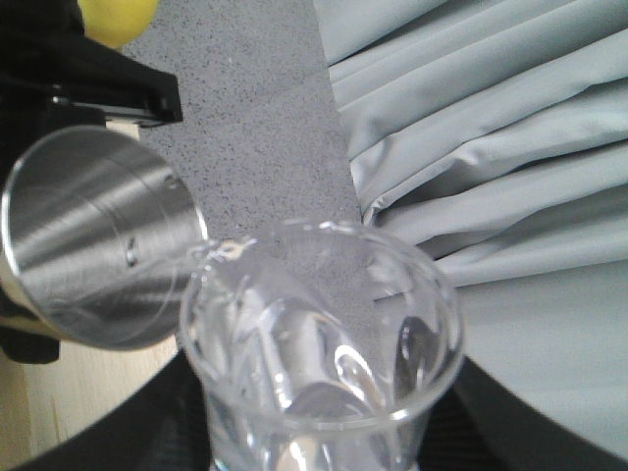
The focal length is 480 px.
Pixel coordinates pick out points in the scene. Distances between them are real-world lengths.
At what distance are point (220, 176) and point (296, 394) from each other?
263 millimetres

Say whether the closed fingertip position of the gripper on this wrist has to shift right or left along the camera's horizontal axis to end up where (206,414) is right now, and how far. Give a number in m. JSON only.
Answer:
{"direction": "left", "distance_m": 0.022}

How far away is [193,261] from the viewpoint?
115 mm

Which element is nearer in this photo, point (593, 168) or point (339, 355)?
point (339, 355)

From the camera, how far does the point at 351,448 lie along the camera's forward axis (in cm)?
7.6

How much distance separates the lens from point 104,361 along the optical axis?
22.7 centimetres

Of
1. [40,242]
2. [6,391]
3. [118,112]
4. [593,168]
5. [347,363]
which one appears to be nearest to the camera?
[40,242]

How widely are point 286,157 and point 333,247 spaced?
1.156 ft

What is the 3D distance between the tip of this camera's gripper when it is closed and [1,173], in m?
0.091

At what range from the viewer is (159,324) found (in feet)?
0.345

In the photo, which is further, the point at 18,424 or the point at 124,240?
the point at 18,424

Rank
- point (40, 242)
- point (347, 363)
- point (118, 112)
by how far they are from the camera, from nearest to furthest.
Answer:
point (40, 242), point (347, 363), point (118, 112)

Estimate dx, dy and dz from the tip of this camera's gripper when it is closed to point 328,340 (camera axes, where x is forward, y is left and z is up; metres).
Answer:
(0.004, -0.002, 0.003)

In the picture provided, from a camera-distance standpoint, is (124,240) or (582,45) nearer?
(124,240)

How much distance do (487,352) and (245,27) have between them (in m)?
0.411

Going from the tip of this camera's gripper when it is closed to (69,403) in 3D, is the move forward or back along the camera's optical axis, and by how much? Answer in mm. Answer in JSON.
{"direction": "forward", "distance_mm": 92}

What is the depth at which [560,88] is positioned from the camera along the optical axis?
436mm

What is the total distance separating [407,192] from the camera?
0.522 m

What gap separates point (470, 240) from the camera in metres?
0.512

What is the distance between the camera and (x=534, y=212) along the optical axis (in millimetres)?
457

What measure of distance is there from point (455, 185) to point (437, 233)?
5.3 cm

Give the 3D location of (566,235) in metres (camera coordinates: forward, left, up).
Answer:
(0.459, -0.236, -0.010)

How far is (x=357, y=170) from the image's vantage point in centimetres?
57.1

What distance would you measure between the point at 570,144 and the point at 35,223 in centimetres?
44.9

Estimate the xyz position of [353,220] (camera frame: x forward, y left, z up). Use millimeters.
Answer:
(542, -41, 5)

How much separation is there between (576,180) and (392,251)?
402 millimetres

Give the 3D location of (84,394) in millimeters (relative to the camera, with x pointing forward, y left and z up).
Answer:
(216, 104, -76)
